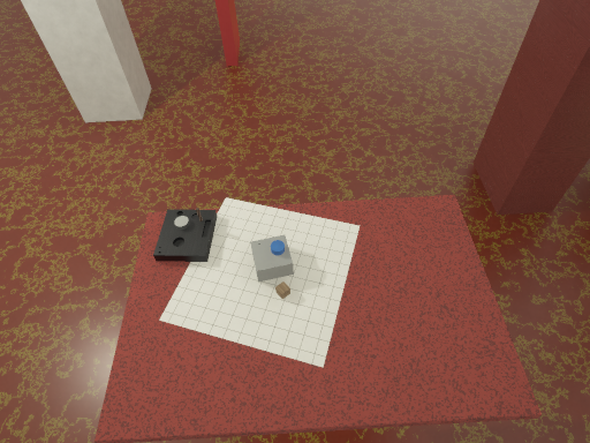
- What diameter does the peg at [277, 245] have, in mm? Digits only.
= 36
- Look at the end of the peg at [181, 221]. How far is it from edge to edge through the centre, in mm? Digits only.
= 39
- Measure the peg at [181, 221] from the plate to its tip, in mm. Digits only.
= 14
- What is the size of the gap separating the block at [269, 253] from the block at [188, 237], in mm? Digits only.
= 118
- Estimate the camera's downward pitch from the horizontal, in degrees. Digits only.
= 51
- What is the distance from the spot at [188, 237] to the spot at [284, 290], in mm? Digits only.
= 315
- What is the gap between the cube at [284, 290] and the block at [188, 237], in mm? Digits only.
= 210
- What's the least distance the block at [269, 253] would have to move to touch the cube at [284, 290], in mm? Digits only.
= 29
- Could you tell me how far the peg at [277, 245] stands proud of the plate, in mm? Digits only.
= 17
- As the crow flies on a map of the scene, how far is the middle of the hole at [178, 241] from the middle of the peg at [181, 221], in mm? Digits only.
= 61
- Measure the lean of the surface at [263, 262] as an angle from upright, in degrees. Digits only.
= 89
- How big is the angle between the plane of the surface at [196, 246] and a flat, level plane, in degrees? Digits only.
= 0
